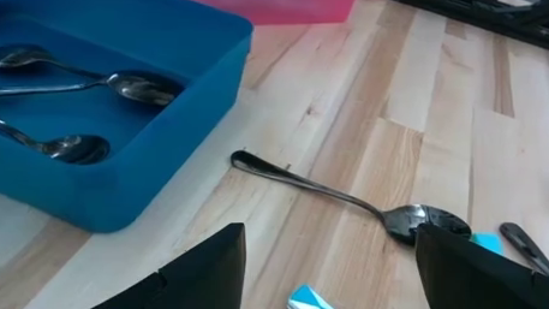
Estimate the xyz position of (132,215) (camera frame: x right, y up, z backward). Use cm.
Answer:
(-8.4, -3.7, -23.3)

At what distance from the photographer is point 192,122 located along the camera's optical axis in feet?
0.852

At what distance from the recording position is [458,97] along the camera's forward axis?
399mm

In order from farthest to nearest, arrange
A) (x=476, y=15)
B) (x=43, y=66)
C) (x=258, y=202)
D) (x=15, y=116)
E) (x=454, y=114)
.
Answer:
(x=476, y=15)
(x=454, y=114)
(x=43, y=66)
(x=15, y=116)
(x=258, y=202)

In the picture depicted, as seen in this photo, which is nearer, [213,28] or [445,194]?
[445,194]

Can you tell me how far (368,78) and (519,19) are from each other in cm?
29.5

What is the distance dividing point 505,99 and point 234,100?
295 mm

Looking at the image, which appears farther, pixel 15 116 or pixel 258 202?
pixel 15 116

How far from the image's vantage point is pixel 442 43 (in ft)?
1.600

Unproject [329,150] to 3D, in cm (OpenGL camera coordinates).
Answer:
(4.5, 0.3, -31.3)

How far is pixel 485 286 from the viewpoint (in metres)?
0.070

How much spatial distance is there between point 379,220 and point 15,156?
0.216m

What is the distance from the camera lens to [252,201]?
0.265 metres

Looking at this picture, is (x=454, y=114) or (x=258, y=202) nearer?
(x=258, y=202)

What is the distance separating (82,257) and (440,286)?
0.652 ft

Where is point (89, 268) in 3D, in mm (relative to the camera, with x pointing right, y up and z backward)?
(-101, -63, -216)

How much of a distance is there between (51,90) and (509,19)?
0.563m

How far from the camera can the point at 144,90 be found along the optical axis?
311 millimetres

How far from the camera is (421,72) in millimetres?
426

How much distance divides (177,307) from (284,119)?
27.8cm

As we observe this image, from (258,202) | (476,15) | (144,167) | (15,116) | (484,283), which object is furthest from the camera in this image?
(476,15)

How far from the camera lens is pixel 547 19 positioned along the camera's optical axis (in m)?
0.517

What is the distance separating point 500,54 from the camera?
1.609ft
